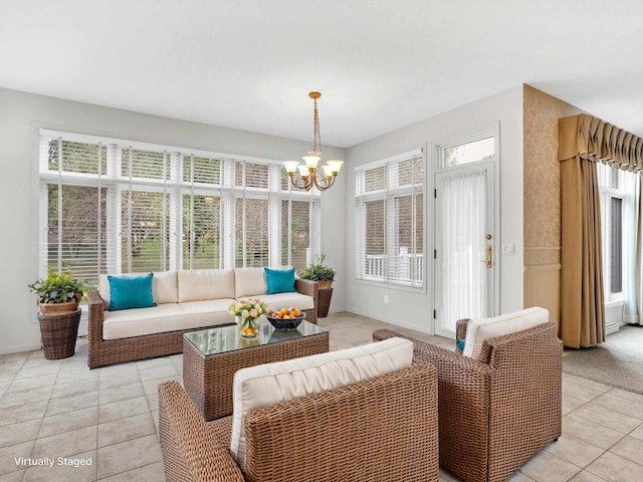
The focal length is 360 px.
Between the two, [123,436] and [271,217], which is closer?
[123,436]

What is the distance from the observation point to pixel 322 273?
17.9 ft

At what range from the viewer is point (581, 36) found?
2.79 meters

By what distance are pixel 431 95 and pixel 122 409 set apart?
4.16m

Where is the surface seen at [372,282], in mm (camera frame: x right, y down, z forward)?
(808, 664, 5660)

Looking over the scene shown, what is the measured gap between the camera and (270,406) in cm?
108

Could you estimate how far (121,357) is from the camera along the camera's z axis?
3555 millimetres

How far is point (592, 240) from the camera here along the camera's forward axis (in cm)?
412

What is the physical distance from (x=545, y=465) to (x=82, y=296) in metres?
4.40

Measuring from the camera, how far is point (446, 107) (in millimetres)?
4324

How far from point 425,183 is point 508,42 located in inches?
80.3

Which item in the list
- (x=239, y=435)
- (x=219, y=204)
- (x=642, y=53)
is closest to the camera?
(x=239, y=435)

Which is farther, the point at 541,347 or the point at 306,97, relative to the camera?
the point at 306,97

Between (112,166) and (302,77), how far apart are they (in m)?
2.67

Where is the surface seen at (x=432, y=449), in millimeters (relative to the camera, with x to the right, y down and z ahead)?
(452, 848, 1446)

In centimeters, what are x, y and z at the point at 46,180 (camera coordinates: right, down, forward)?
(-315, -70, 407)

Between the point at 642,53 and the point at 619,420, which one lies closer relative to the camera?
the point at 619,420

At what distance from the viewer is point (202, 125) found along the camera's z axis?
499 cm

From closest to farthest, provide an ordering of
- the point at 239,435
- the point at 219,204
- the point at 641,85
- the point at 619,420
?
the point at 239,435
the point at 619,420
the point at 641,85
the point at 219,204

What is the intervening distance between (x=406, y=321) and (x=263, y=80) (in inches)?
142

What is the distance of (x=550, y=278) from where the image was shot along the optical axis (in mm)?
3973

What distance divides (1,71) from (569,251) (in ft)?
20.3

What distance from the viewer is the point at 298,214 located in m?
5.82
